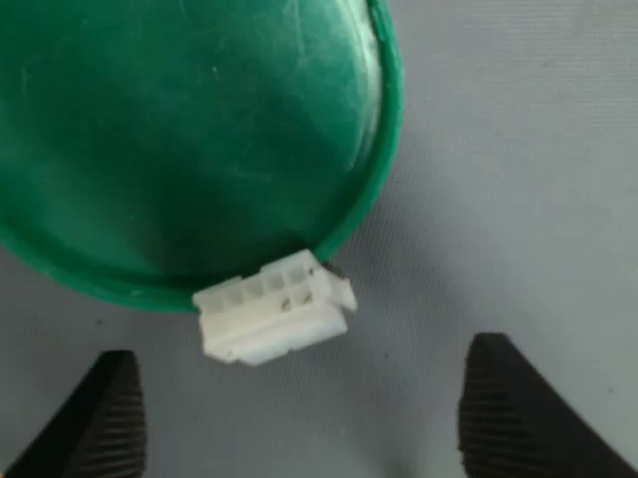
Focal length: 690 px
Let me know the length of the white terminal. Use millimeters.
The real-world length of the white terminal comes to approximately 33 millimetres.
What is the distance between the camera and the white terminal? Use millimeters.
The white terminal lies at roughly 127 millimetres from the camera.
What is the Euclidean distance between the white terminal at (272, 310) and the green lid at (151, 100)? Use millimeters.
As the crow flies, the white terminal to the green lid is 44 millimetres.
